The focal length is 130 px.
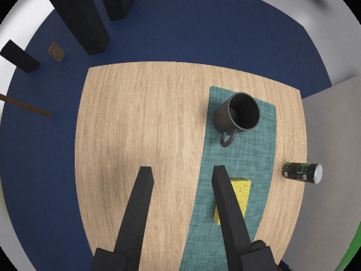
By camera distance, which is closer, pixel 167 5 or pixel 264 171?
pixel 264 171

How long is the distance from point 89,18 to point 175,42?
108.0 cm

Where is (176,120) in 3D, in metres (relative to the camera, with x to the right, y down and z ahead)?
(-0.009, -0.036, 0.307)

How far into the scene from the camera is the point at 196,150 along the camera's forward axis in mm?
304

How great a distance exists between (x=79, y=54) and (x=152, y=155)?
2.084m

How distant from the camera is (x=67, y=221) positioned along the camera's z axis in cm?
100.8

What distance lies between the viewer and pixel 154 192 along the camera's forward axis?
285 mm

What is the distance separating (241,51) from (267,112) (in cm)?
168.8

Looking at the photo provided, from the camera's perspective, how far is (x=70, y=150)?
44.42 inches

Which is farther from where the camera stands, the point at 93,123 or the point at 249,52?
the point at 249,52

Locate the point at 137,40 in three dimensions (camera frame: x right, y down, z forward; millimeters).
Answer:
(-554, -1241, 1334)

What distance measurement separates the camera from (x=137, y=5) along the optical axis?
4.675ft

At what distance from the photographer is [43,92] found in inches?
44.94

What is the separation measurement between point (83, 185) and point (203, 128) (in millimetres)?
350

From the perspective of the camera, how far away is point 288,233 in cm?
30.1

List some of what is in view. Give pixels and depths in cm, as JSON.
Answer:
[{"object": "can", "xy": [302, 172], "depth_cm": 23.2}, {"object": "mug", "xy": [240, 115], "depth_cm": 30.6}]

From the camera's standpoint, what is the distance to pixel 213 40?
56.20 inches

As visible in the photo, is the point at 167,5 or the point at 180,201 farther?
the point at 167,5
